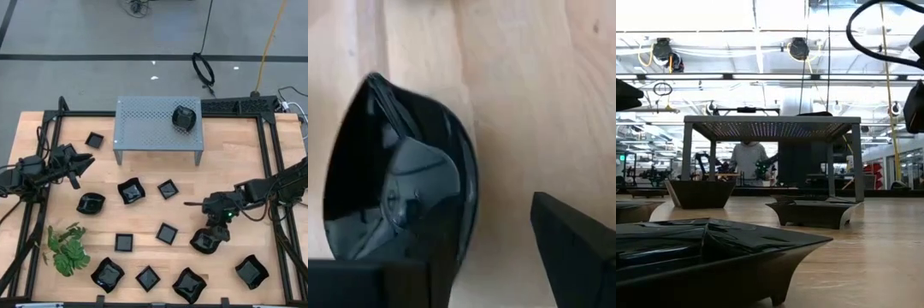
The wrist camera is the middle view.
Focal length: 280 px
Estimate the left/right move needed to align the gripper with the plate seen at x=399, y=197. Left by 0.038 m
